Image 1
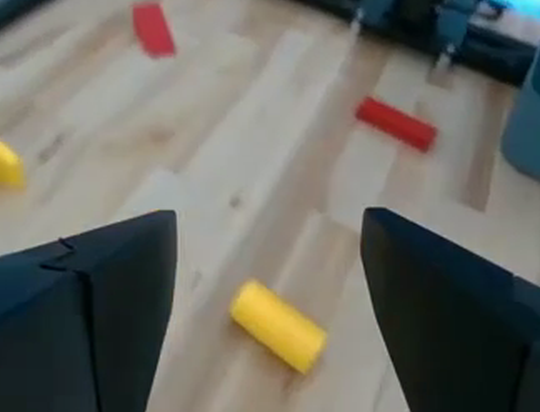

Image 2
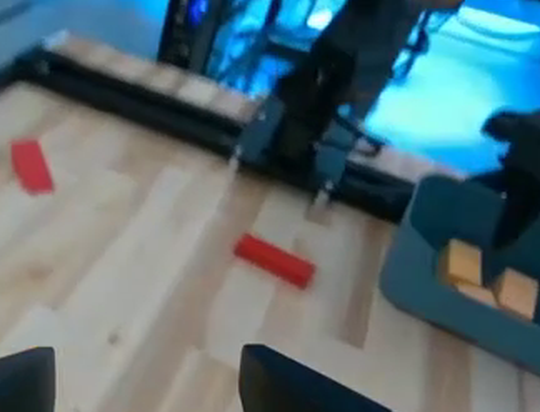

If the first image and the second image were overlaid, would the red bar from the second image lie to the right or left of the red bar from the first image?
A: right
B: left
B
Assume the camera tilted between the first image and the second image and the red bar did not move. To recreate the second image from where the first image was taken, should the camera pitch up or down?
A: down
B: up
B
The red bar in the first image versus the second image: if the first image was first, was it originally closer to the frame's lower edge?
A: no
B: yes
A
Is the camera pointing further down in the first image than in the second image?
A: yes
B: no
A
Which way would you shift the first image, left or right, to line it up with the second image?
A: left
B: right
A
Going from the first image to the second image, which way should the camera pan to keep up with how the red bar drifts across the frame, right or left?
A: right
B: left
B
